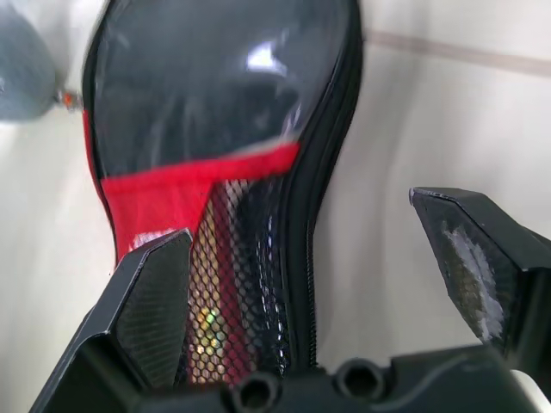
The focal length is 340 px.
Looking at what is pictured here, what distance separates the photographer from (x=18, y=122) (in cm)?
25.3

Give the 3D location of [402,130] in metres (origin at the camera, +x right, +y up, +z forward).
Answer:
(0.060, 0.034, 0.153)

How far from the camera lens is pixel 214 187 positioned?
0.14 m

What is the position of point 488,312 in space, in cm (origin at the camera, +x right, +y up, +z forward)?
(4.4, -2.2, 6.9)

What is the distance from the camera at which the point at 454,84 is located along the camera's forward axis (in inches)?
5.99

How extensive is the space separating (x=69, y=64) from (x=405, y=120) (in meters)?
0.24

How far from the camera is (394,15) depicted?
0.17 meters

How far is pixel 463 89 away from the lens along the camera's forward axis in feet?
0.49

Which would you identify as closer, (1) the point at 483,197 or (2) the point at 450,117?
(1) the point at 483,197

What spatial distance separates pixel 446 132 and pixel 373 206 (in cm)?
4.5

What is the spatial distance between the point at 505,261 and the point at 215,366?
10.6 cm

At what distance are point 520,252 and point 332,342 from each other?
3.77 inches

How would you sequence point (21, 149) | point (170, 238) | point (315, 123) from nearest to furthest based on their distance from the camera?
point (170, 238), point (315, 123), point (21, 149)

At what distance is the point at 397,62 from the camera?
6.39 inches

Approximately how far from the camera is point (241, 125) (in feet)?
0.48

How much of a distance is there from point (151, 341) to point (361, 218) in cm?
10.5

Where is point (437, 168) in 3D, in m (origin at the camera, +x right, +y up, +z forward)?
(0.071, 0.016, 0.145)

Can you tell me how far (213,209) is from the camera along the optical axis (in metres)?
0.14

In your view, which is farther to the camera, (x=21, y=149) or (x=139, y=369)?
(x=21, y=149)

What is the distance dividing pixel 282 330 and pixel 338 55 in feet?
0.35

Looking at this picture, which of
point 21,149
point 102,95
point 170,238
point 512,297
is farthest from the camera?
point 21,149

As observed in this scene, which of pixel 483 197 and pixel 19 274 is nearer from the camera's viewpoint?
pixel 483 197

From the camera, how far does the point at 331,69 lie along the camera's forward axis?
134 millimetres
